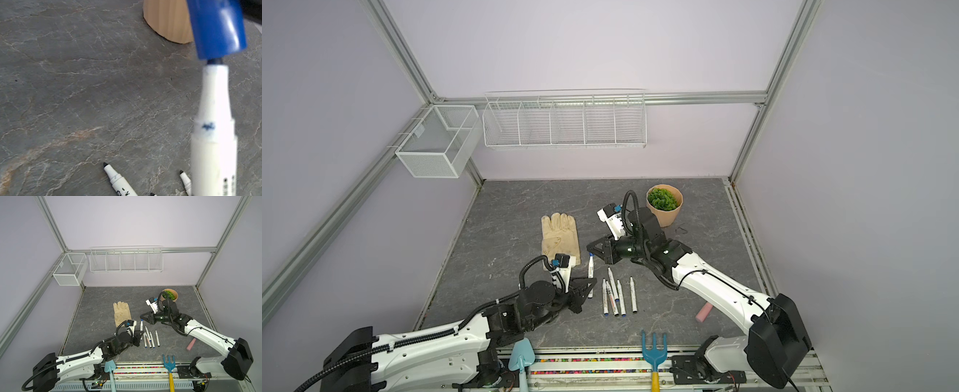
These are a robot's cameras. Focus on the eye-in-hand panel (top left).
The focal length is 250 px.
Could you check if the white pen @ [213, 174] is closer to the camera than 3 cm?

No.

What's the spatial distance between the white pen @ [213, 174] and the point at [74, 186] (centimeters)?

23

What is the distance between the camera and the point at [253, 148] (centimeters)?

35

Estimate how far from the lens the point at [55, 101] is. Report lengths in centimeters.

31

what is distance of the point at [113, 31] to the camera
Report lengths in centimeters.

42

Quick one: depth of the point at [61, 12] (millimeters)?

412

